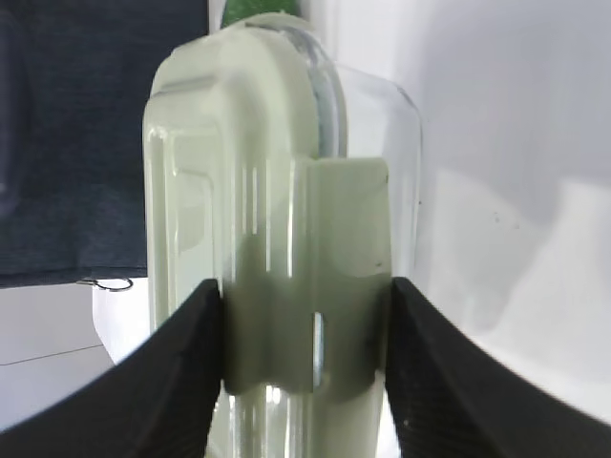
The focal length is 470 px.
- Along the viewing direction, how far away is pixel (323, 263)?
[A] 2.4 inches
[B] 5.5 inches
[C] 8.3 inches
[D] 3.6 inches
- D
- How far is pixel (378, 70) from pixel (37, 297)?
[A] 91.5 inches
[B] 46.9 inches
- B
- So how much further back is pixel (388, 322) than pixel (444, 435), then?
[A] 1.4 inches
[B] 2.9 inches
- A
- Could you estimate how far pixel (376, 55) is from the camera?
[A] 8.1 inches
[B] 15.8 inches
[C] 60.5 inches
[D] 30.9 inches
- A
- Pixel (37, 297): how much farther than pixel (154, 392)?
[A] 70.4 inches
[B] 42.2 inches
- B
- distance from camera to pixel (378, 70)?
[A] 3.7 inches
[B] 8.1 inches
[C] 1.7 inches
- B
